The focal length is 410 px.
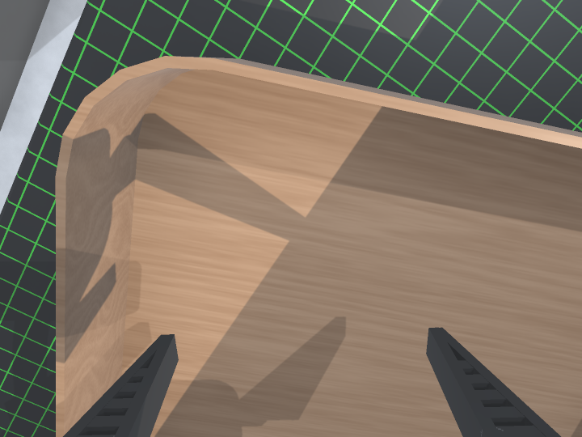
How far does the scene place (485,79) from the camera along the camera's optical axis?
16.1 cm

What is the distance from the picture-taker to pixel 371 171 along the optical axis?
0.171m

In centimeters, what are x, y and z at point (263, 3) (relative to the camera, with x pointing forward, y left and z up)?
(15.1, 1.0, 7.9)

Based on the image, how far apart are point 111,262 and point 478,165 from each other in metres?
0.154

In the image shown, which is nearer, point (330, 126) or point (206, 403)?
point (330, 126)

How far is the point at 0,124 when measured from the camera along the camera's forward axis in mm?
768

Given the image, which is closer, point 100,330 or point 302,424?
point 100,330

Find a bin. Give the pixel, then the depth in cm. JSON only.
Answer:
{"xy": [311, 252], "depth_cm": 18.4}

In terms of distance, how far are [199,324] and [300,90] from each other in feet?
0.385

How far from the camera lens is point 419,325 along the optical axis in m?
0.199

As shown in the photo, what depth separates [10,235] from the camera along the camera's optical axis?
0.184 m

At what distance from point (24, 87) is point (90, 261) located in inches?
30.85

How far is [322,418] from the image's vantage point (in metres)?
0.219

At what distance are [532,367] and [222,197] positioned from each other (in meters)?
0.176

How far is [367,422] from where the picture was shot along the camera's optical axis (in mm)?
220

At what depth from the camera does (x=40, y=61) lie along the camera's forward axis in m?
0.737

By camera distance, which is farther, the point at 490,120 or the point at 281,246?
the point at 281,246

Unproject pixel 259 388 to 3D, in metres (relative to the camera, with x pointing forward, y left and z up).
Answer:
(0.212, 0.016, -0.088)
